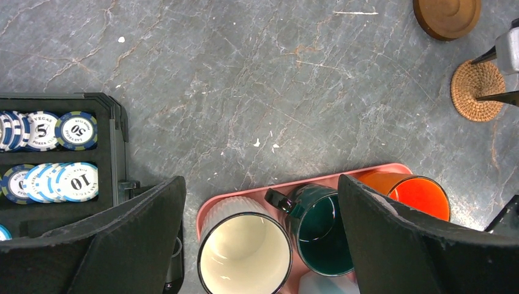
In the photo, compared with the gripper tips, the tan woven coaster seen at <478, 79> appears higher.
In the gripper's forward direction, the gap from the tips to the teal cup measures 1.7 inches.
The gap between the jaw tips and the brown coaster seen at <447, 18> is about 16.6 inches.
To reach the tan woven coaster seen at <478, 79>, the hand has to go right.
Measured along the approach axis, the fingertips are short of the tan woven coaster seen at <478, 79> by 10.1 inches.
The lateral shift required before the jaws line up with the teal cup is 1.9 inches right.
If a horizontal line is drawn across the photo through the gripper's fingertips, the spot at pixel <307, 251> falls below it.
